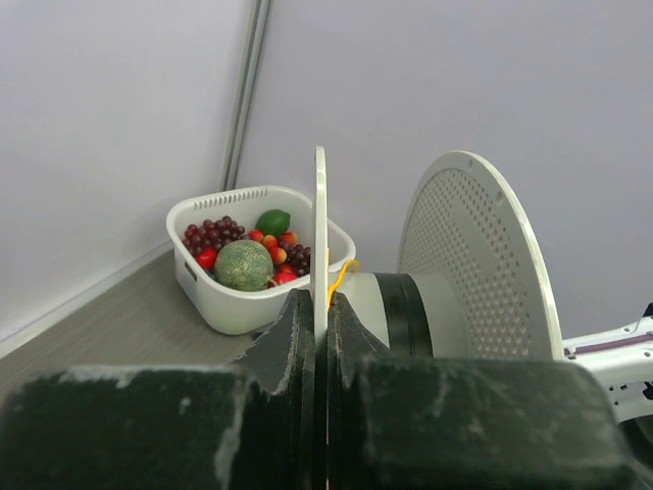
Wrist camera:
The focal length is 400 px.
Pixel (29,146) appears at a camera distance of fifty-three centimetres.
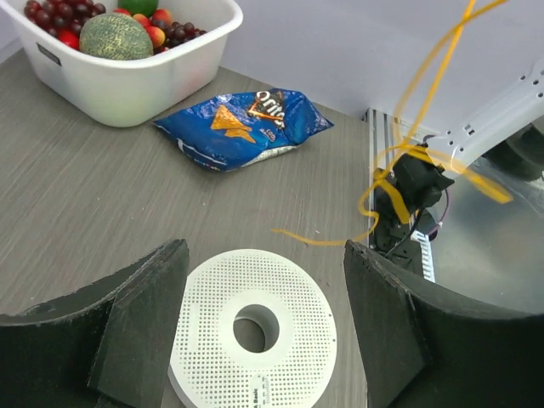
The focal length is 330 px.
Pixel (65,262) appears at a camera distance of forty-two centimetres.
